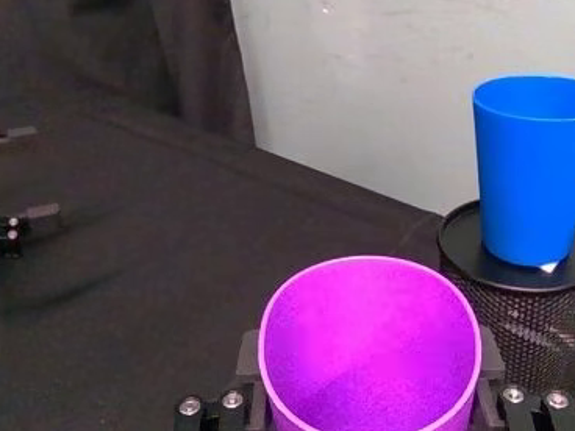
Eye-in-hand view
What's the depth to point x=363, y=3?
Roughly 821 millimetres.
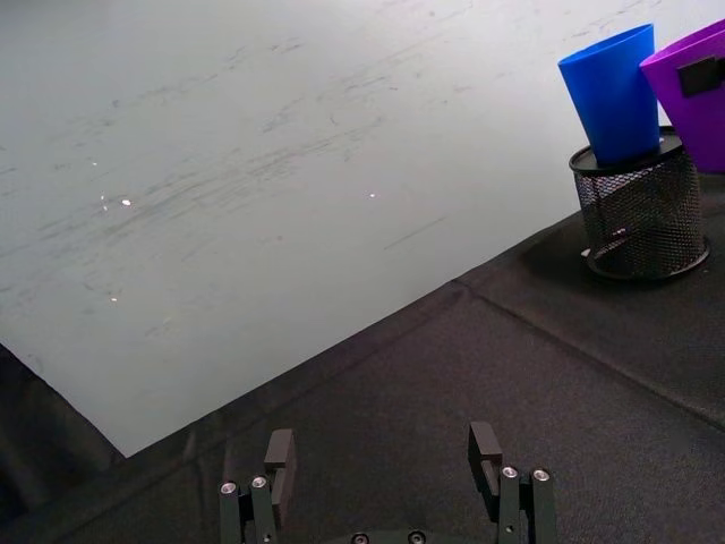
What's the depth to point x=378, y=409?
Roughly 342 millimetres.
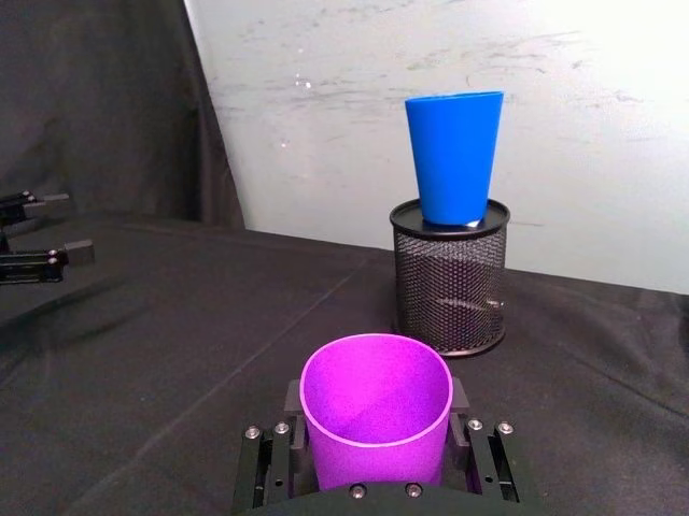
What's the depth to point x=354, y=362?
Roughly 161 millimetres.
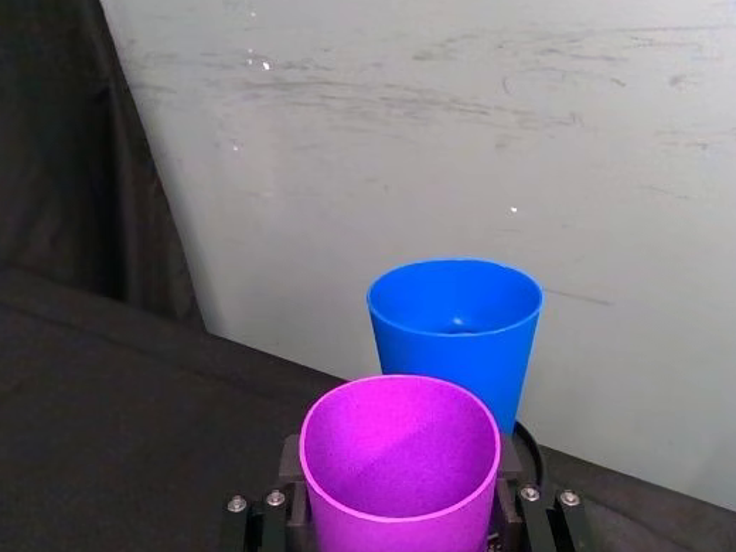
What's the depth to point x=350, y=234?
Roughly 736 millimetres.
